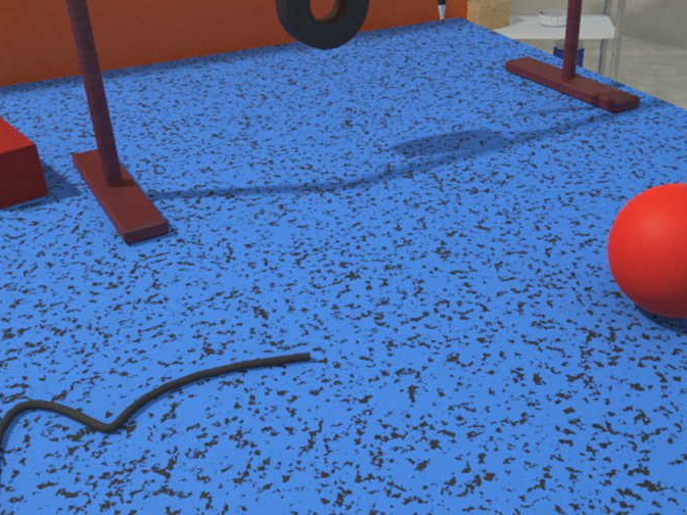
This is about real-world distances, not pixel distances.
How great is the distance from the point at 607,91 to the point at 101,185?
45.6 centimetres

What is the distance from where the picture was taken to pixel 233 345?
44.7 centimetres

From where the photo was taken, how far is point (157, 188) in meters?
0.632

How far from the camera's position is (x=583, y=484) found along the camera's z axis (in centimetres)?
34.4

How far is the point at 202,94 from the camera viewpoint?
2.706 feet

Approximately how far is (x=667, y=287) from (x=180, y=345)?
262mm

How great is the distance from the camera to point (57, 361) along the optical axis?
1.455 ft

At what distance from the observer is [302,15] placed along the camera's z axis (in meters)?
0.606

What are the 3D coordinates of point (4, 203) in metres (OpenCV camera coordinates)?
(-0.250, -0.040, 0.612)

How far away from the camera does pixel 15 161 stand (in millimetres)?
606

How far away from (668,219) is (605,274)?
84mm

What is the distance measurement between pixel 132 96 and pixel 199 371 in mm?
484

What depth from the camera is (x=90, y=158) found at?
658 mm

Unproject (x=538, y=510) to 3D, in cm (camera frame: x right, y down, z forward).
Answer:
(8.1, 10.5, 33.3)

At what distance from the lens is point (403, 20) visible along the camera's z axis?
1026 millimetres

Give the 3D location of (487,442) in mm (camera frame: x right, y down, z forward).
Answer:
(66, 85, 370)

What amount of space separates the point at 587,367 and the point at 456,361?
6.7 cm
